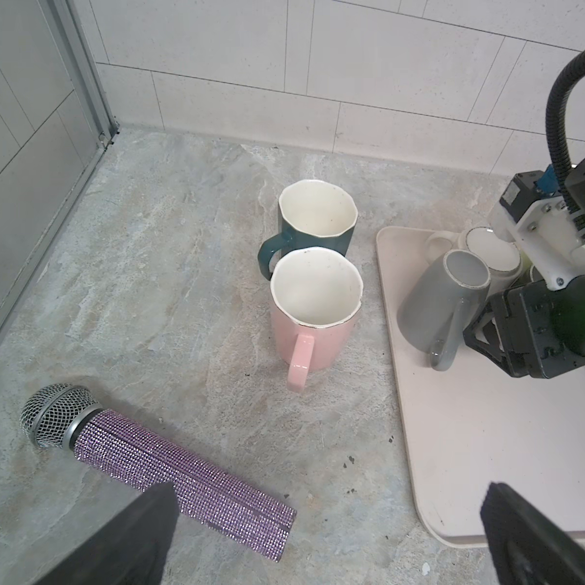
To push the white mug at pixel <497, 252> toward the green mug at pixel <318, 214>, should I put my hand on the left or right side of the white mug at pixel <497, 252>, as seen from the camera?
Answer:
right
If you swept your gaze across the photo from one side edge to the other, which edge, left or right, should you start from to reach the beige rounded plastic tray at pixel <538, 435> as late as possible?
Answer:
left
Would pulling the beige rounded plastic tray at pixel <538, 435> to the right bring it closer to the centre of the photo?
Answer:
no
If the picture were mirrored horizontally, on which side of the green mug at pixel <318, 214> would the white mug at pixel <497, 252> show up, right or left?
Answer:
left
